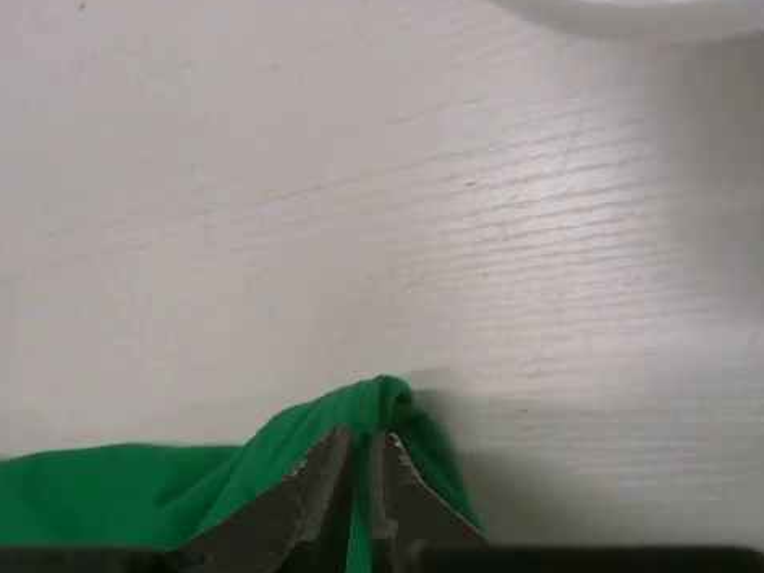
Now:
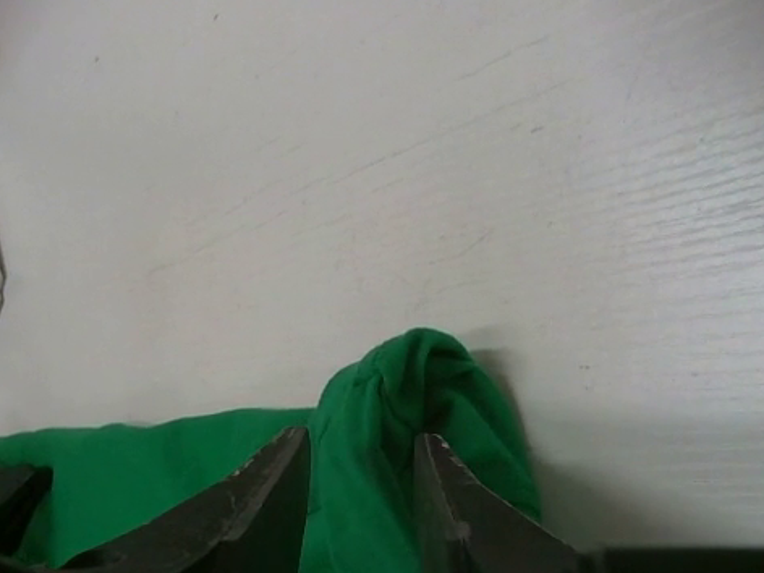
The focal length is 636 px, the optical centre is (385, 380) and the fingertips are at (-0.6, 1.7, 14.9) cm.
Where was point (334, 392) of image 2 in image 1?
[282, 430]
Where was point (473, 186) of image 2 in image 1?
[405, 231]
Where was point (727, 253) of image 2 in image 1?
[653, 315]
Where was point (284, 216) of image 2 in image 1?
[178, 237]
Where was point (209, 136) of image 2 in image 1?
[75, 139]
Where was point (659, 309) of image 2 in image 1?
[591, 361]
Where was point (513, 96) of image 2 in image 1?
[448, 148]
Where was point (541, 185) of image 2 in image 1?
[477, 237]
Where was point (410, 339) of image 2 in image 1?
[378, 385]
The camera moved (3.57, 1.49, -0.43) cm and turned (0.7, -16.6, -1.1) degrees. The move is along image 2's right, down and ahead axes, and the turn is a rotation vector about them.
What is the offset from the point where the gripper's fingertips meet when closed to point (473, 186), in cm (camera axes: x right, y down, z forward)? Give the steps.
Match in image 1: (405, 231)
Lens distortion: small
With the camera's turn undone = (405, 231) rotated by (-0.7, 16.6, 1.1) degrees = (599, 234)
Shift in x = 599 − 473 = 126 px
Pixels from centre = 599 − 385 = 214 px
Depth = (focal length × move right − pixels from centre × move ahead) ÷ shift = (636 × 3.57 − 214 × (-0.43)) ÷ 126 = (2270.52 − (-92.02)) ÷ 126 = 2362.54 ÷ 126 = 18.8 cm
Right of the camera = (x − centre x) × depth ÷ focal length = (473 − 385) × 18.8 ÷ 636 = 2.6 cm
Down from the camera = (y − centre y) × depth ÷ focal length = (186 − 380) × 18.8 ÷ 636 = -5.7 cm
Offset = (right, down, depth) − fingertips = (2.6, -5.7, 18.8) − (-0.6, 1.7, 14.9) = (3.2, -7.4, 3.9) cm
Between the fingers? no
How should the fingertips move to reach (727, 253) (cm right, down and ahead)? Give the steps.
Match in image 1: (653, 315)
Lens distortion: small
With the camera's turn undone = (653, 315) rotated by (-0.7, 16.6, 1.1) degrees = (909, 319)
Shift in x = 909 − 727 = 182 px
Pixels from centre = 909 − 385 = 524 px
Depth = (focal length × move right − pixels from centre × move ahead) ÷ shift = (636 × 3.57 − 524 × (-0.43)) ÷ 182 = (2270.52 − (-225.32)) ÷ 182 = 2495.84 ÷ 182 = 13.7 cm
Right of the camera = (x − centre x) × depth ÷ focal length = (727 − 385) × 13.7 ÷ 636 = 7.4 cm
Down from the camera = (y − centre y) × depth ÷ focal length = (253 − 380) × 13.7 ÷ 636 = -2.7 cm
Offset = (right, down, depth) − fingertips = (7.4, -2.7, 13.7) − (-0.6, 1.7, 14.9) = (8.0, -4.4, -1.2) cm
Between the fingers? no
